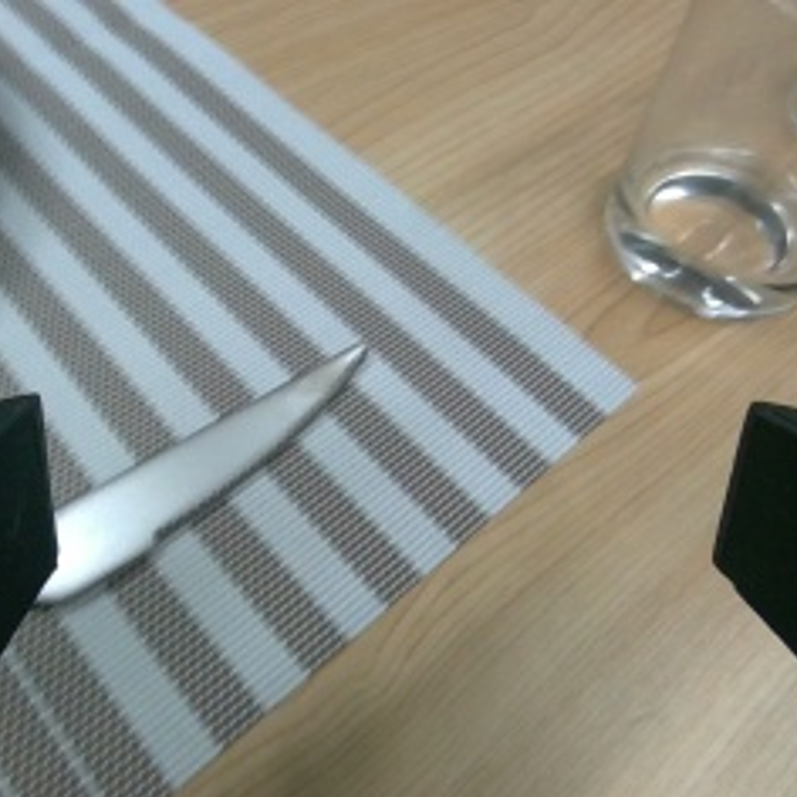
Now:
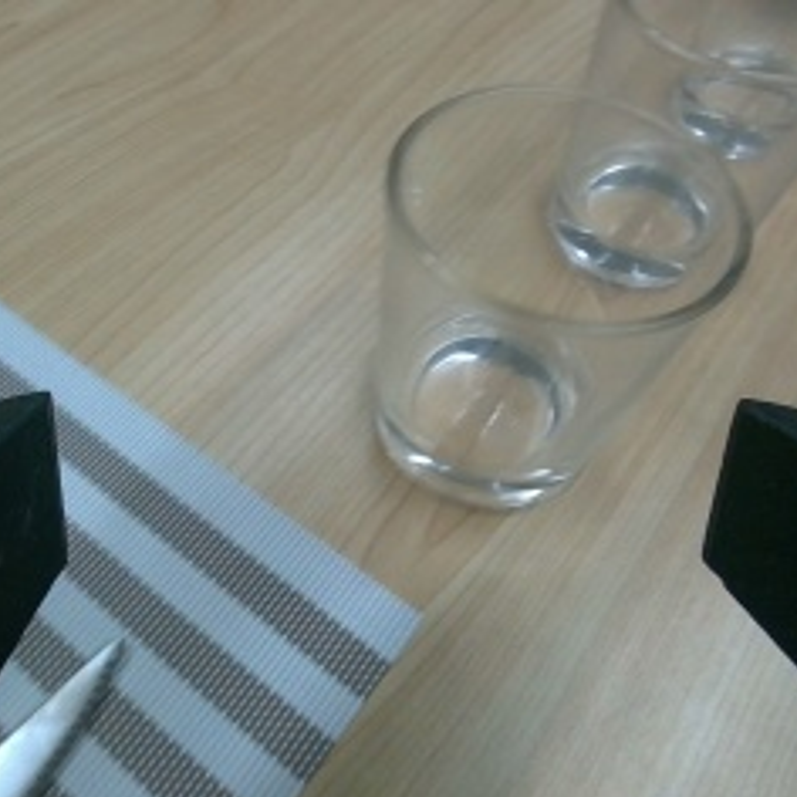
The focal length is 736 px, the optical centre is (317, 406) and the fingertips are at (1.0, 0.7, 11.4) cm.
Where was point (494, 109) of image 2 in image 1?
out of view
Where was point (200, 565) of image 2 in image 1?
[436, 309]
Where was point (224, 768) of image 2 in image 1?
[450, 463]
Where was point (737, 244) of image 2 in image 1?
out of view
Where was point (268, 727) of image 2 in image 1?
[491, 441]
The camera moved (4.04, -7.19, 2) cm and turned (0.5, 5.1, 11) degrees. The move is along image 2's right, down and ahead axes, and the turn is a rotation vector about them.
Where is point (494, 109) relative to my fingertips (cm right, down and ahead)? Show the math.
In image 1: out of view, so can't triangulate
Estimated depth ~ 17.0 cm
Right of the camera = (x - centre x) * depth / focal length = (494 - 317) * 17.0 / 736 = 4.1 cm
Down from the camera = (y - centre y) * depth / focal length = (109 - 406) * 17.0 / 736 = -6.9 cm
Offset = (right, down, depth) - fingertips = (4.1, -6.9, 17.0) - (1.0, 0.7, 11.4) = (3.1, -7.6, 5.6) cm
Between the fingers? no
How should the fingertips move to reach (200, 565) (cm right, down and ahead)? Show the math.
In image 1: (436, 309)
Lens distortion: small
Corrected for the turn = (436, 309) rotated by (-0.5, -5.1, -11) degrees = (350, 302)
Disparity in y = 302 - 565 = -263 px
Pixels from centre = 302 - 406 = -104 px
Depth = (focal length * move down - pixels from centre * move ahead) / disparity = (736 * (-7.19) - (-104) * 2) / (-263) = (-5291.84 - (-208)) / (-263) = -5083.84 / (-263) = 19.3 cm
Right of the camera = (x - centre x) * depth / focal length = (200 - 317) * 19.3 / 736 = -3.1 cm
Down from the camera = (y - centre y) * depth / focal length = (565 - 406) * 19.3 / 736 = 4.2 cm
Offset = (right, down, depth) - fingertips = (-3.1, 4.2, 19.3) - (1.0, 0.7, 11.4) = (-4.1, 3.5, 7.9) cm
Between the fingers? no
